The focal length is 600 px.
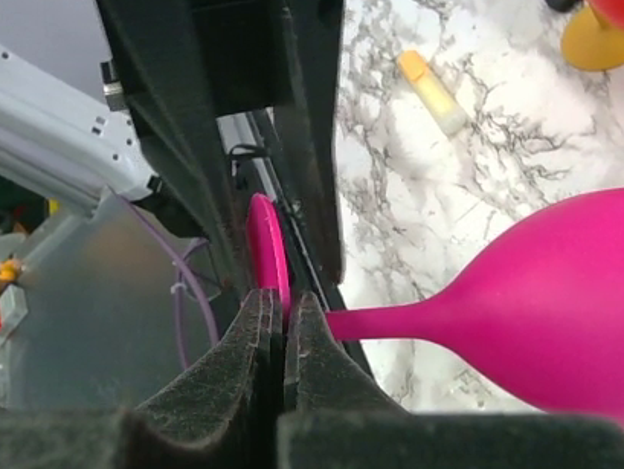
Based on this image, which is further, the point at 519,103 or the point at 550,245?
the point at 519,103

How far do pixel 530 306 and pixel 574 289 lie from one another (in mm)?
12

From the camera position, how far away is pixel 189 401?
7.9cm

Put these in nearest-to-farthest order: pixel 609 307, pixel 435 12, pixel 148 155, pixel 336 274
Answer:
pixel 609 307 → pixel 336 274 → pixel 148 155 → pixel 435 12

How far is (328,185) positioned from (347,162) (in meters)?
0.444

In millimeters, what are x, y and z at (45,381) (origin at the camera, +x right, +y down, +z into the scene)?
(-357, 196, 798)

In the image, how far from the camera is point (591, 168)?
450mm

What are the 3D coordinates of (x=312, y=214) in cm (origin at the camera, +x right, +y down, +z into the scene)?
(0.0, -0.6, 18.3)

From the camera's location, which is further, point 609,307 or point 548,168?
point 548,168

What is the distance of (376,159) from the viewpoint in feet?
1.939

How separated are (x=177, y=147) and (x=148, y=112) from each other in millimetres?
19

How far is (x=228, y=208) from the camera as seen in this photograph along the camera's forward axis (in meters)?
0.170

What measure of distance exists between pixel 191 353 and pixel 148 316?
10.2 cm

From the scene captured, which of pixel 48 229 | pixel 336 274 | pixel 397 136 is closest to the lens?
pixel 336 274

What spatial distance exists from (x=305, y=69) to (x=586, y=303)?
0.100m

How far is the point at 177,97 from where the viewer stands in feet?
0.527

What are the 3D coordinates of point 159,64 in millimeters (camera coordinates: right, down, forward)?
(-40, -45, 157)

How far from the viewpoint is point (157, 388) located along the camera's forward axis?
2.138ft

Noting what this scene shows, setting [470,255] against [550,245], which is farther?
[470,255]

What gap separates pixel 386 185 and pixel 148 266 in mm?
345

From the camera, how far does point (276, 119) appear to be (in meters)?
0.207

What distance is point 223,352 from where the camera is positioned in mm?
100

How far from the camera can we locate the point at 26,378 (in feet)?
2.721
